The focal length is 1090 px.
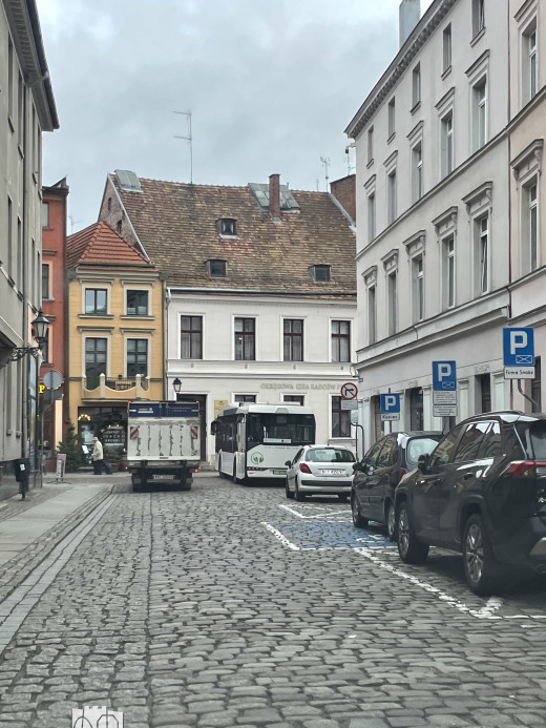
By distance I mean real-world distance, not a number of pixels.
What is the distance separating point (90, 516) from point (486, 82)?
1589 cm

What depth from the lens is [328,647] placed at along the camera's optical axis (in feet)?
25.6

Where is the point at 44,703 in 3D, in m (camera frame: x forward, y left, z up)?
(6.21, 1.31, -1.94)

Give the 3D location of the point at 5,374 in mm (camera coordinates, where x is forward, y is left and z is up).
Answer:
(27144, 6678, -262)

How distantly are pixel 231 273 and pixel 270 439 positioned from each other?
72.0ft

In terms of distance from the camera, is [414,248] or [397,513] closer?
[397,513]

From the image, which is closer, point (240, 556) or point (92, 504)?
point (240, 556)

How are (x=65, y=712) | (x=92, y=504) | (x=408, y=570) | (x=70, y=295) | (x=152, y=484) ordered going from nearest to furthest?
(x=65, y=712) < (x=408, y=570) < (x=92, y=504) < (x=152, y=484) < (x=70, y=295)

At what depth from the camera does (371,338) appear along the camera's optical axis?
42335mm

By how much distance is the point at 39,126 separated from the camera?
118 feet

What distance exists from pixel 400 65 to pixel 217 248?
74.2 feet

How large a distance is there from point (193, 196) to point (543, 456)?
5286 cm

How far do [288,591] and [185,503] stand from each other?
618 inches

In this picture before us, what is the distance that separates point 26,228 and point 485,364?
43.6 feet

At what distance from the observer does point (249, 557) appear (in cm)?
1390

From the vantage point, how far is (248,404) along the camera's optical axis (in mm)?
36874

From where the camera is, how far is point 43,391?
109 ft

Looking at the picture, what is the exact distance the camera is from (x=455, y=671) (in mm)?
6965

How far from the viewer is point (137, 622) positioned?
29.5ft

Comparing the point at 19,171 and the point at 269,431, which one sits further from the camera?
the point at 269,431

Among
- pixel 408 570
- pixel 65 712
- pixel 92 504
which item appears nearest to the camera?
pixel 65 712

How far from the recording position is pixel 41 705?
6.16 m

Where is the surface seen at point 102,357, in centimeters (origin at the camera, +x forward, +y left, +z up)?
(5362, 842, 31)
